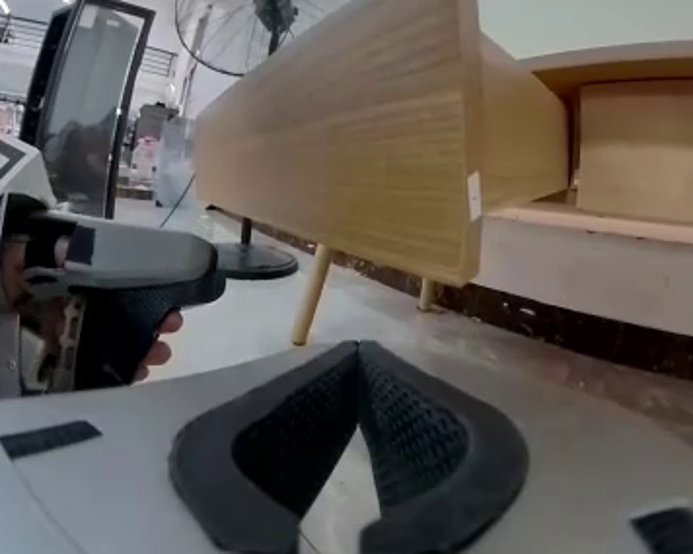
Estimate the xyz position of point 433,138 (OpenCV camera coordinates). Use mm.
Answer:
(30, -46, 89)

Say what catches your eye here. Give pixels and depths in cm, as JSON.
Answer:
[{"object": "drawer", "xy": [359, 121], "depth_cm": 11.2}]

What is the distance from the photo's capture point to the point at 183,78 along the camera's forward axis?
5.889m

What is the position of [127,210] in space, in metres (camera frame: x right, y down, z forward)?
(-1.716, -0.424, 1.987)

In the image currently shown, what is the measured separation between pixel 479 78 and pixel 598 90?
220 millimetres

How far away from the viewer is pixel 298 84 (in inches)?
5.51

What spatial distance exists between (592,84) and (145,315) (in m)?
0.404

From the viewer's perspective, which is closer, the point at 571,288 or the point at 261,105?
the point at 261,105

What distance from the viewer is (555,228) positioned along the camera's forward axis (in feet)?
2.062

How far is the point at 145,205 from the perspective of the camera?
233.8 cm

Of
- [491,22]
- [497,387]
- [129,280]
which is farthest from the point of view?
[491,22]

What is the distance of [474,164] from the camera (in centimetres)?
8.6

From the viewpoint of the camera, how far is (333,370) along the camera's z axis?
10.8 cm

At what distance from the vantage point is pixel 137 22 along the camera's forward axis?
2.814 ft

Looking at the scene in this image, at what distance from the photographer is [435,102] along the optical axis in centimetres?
8.4

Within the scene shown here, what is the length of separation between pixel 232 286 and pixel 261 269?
135 mm

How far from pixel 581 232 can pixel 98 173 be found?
1.808 m

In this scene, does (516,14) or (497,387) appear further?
(516,14)
